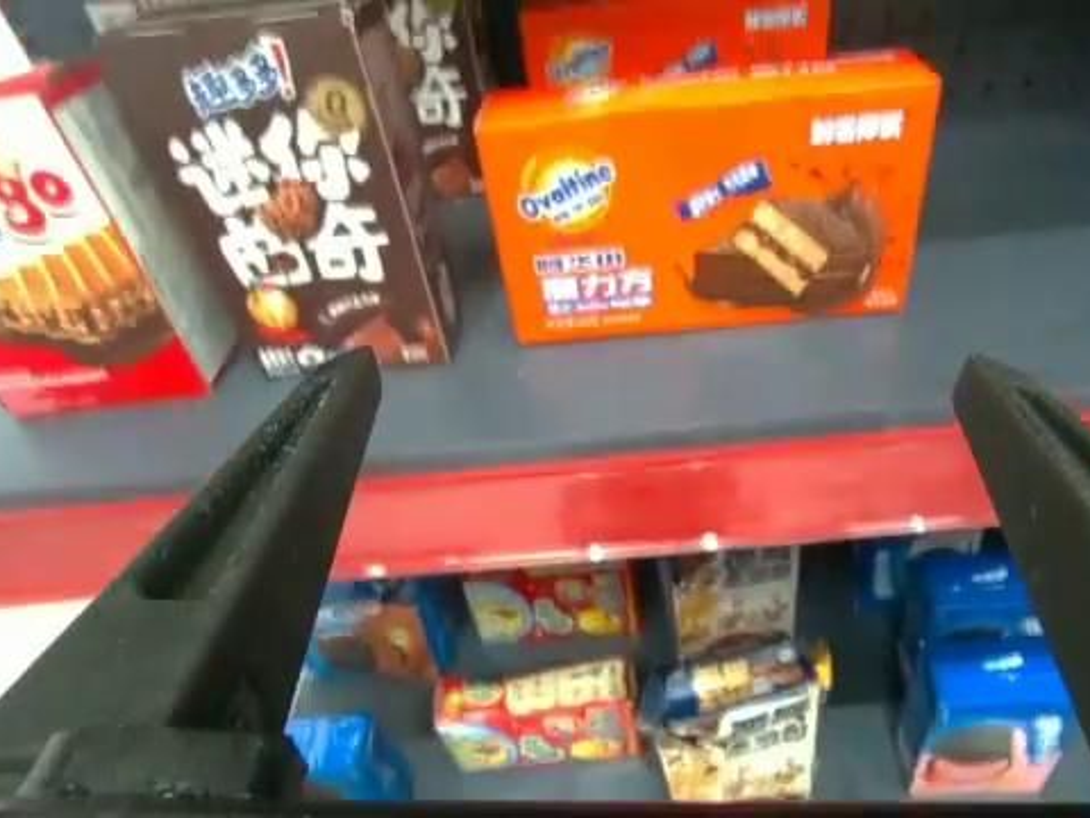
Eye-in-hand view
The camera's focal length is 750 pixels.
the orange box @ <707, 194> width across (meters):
0.10
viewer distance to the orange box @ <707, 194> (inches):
12
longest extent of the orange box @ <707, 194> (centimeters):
17
